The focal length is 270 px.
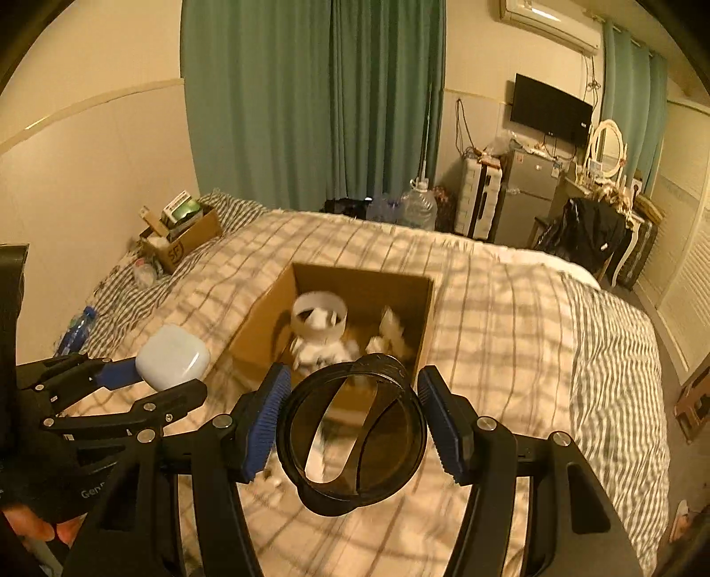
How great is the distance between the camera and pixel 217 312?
45.2 centimetres

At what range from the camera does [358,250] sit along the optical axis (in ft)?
1.964

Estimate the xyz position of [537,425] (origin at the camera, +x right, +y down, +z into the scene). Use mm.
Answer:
(260, 183, 290)

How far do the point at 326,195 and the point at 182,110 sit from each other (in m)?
1.792

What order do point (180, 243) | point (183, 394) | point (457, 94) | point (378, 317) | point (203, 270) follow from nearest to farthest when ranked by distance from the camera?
1. point (183, 394)
2. point (378, 317)
3. point (203, 270)
4. point (180, 243)
5. point (457, 94)

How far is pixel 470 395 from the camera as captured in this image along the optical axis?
341mm

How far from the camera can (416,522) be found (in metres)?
0.194

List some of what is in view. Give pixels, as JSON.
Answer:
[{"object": "dark round container", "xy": [355, 437]}]

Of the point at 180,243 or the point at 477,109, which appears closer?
the point at 180,243

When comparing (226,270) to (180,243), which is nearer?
(226,270)

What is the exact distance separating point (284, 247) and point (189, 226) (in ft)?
0.977

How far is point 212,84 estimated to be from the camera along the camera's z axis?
2.597 ft

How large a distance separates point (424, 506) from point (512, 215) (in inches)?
82.65

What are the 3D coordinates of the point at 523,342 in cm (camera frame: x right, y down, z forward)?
(27.6, 7.6, 37.8)

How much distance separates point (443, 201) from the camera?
199.7 cm

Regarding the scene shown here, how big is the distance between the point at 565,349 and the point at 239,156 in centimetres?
150.1

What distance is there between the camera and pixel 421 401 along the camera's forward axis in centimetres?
10.0

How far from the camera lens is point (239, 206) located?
2.622 feet
